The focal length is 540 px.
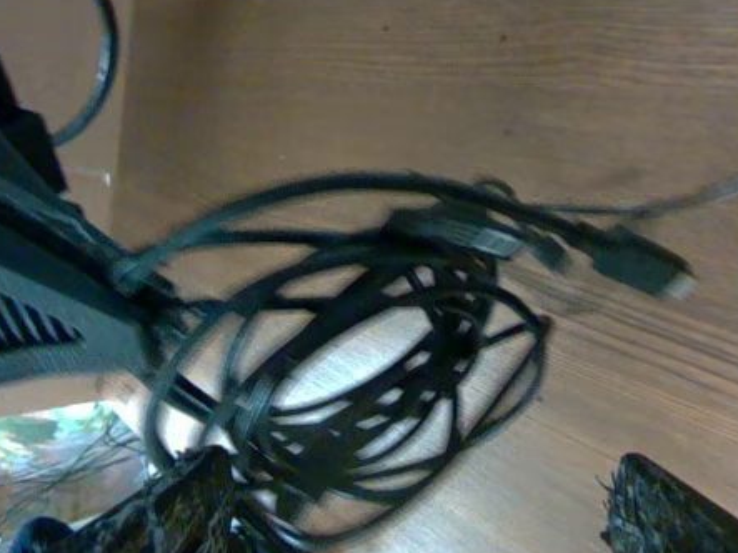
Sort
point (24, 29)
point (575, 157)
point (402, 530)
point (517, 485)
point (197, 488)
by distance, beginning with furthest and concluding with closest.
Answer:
point (24, 29), point (402, 530), point (517, 485), point (575, 157), point (197, 488)

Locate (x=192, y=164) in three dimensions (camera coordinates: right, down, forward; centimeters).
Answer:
(-23.7, -15.3, 76.5)

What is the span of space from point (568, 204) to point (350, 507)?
35.2 centimetres

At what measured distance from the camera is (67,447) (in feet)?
8.370

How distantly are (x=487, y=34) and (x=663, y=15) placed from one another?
0.135 meters

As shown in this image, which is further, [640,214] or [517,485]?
[517,485]

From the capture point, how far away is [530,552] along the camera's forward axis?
14.95 inches

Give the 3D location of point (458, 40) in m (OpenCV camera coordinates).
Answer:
(0.074, -0.192, 0.434)

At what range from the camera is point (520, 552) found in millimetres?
387

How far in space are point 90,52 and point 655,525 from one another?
102.3 centimetres

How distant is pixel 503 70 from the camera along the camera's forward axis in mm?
401

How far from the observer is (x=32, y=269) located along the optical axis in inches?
4.47

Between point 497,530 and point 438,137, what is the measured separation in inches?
12.42

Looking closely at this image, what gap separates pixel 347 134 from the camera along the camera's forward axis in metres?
0.531

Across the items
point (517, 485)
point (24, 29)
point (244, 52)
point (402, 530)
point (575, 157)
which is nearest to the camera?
point (575, 157)

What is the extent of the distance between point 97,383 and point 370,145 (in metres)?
0.783

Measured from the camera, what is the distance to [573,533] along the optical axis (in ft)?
1.167

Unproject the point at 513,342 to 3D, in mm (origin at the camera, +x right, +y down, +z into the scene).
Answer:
(108, 49, 392)

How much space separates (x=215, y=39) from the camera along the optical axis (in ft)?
2.371

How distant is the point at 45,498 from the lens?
7.933 ft

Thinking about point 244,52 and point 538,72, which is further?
point 244,52

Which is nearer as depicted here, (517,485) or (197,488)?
(197,488)

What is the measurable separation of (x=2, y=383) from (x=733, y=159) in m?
0.343
